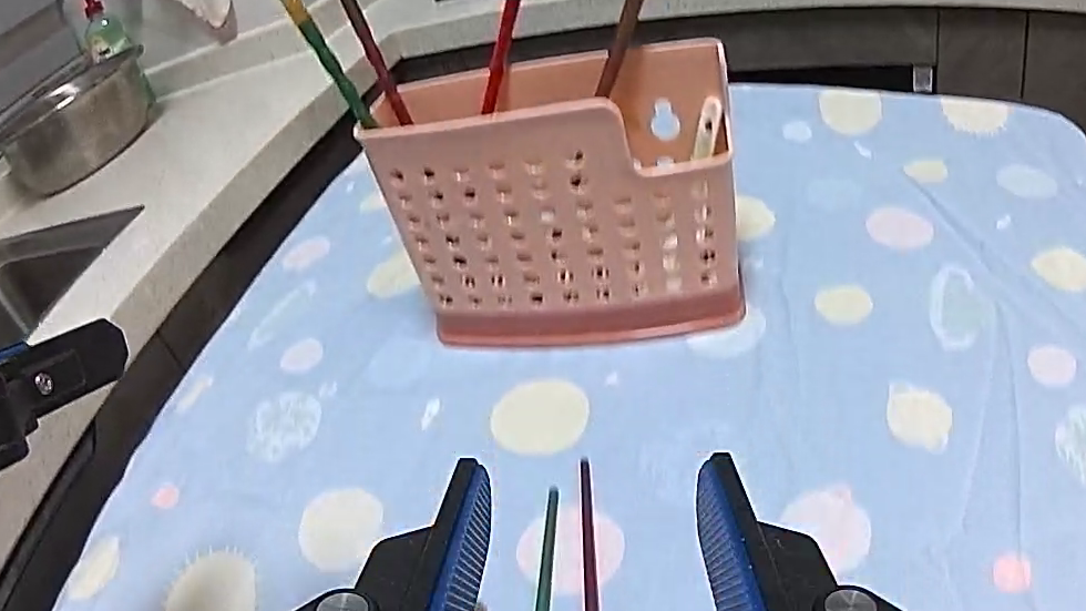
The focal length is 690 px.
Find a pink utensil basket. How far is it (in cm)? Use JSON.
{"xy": [547, 222], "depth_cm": 33.9}
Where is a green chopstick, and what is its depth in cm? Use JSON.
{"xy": [326, 57], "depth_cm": 30.9}
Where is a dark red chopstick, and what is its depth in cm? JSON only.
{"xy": [591, 562], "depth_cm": 28.4}
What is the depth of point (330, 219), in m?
0.562
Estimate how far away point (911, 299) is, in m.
0.362
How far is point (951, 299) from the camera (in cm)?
35.5
